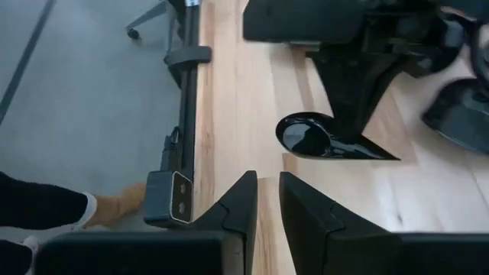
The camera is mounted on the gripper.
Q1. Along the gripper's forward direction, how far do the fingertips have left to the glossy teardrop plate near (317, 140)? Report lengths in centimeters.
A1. About 11cm.

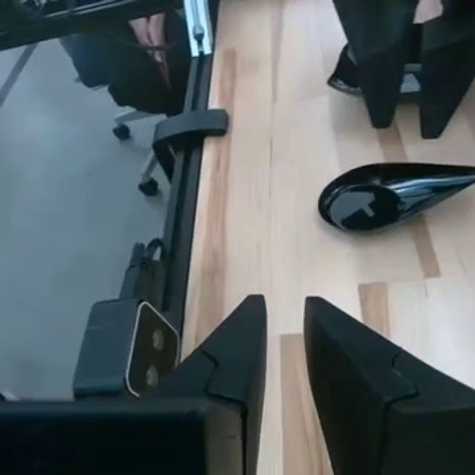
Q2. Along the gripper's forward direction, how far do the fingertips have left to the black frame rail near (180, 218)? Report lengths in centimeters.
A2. About 19cm.

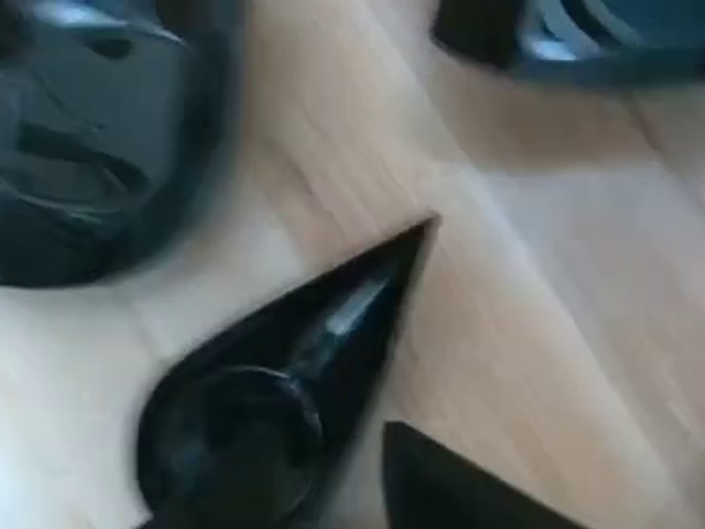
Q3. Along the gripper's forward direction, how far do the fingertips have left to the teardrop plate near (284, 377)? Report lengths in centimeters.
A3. About 3cm.

